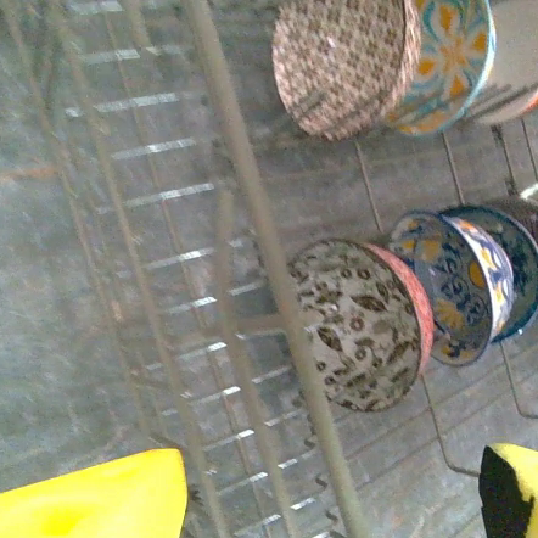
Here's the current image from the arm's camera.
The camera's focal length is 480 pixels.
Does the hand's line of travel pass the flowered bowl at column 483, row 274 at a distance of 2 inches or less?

no

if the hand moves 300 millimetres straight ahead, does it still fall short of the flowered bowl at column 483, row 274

no

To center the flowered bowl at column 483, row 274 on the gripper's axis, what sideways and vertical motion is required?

3.9 inches to the right / 2.1 inches down

